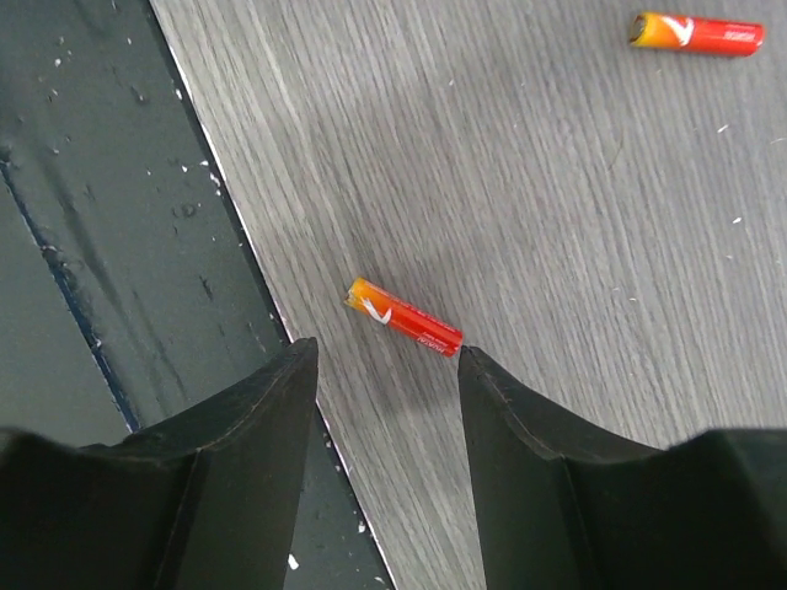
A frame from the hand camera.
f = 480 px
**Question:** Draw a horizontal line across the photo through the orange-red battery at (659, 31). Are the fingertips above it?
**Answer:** no

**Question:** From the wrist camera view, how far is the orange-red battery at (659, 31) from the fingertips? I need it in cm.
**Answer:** 13.8 centimeters

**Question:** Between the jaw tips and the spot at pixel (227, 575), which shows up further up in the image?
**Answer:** the jaw tips

